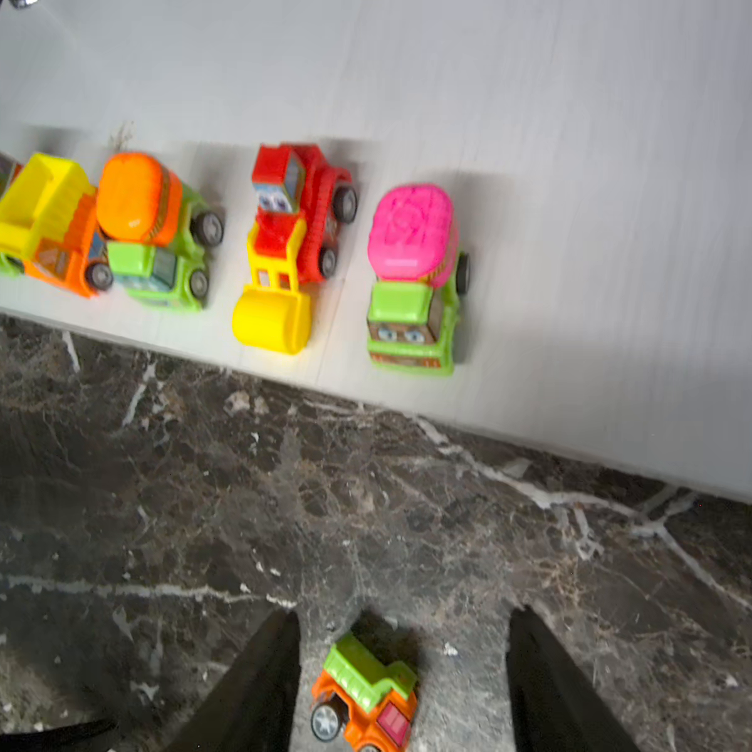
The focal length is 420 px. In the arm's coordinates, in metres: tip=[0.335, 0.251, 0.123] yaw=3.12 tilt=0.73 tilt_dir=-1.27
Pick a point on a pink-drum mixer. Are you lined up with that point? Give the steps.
Pink-drum mixer: at (410, 233)
Where the gripper would land if lowered vertically: (462, 555)
Error right in the image ≈ 0.001 m
Error up in the image ≈ 0.096 m
Image right, in the arm's axes = (cos(yaw), sin(yaw)) = (cos(3.12), sin(3.12)) = (-1.000, 0.022)
Image up, in the arm's axes = (-sin(yaw), cos(yaw)) = (-0.022, -1.000)
Move = error right × image right + error up × image up = 0.001 × (-1.000, 0.022) + 0.096 × (-0.022, -1.000) = (-0.003, -0.096) m
Target = tip + move = (0.335, 0.251) + (-0.003, -0.096) = (0.332, 0.155) m
Length of the move = √((-0.003)² + (-0.096)²) = 0.096 m
Lined up (within 0.02 m)? 0.096 ≥ 0.02, so no
